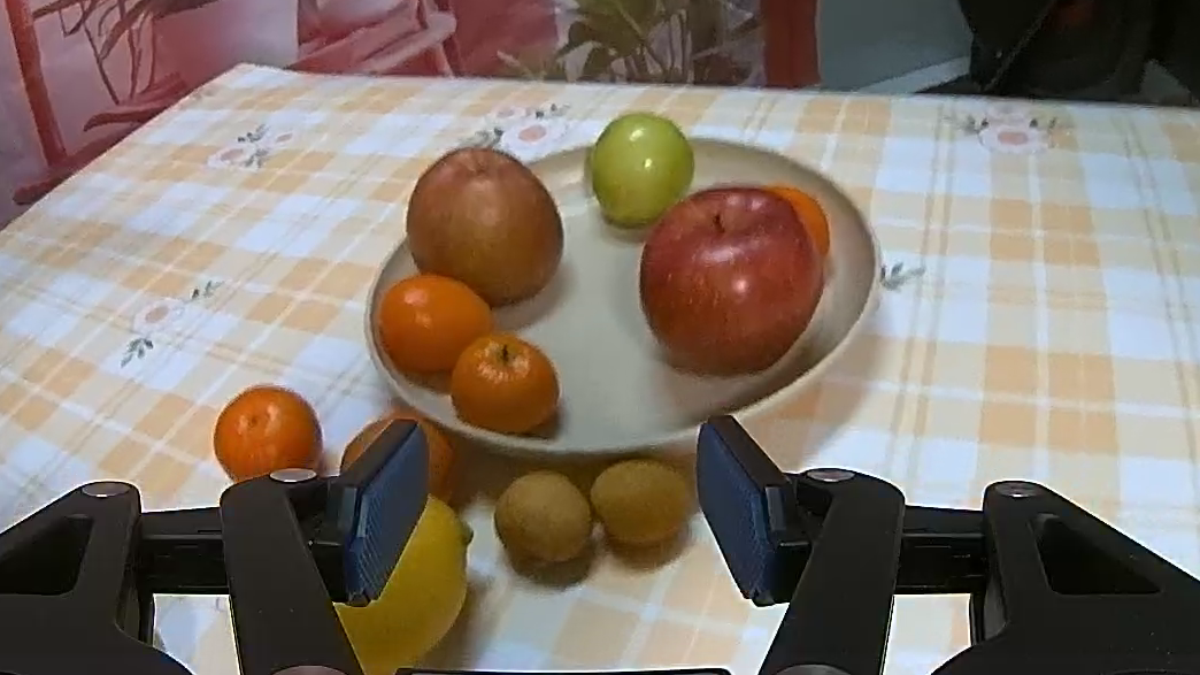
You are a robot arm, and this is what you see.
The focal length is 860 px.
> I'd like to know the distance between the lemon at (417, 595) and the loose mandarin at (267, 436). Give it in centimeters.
9.6 centimeters
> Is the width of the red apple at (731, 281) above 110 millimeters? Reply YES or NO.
NO
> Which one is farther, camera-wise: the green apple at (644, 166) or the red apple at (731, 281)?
the green apple
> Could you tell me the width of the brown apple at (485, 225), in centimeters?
6.5 centimeters
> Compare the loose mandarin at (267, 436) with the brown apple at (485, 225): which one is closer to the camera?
the loose mandarin
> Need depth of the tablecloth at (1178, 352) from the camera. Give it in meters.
0.253 meters
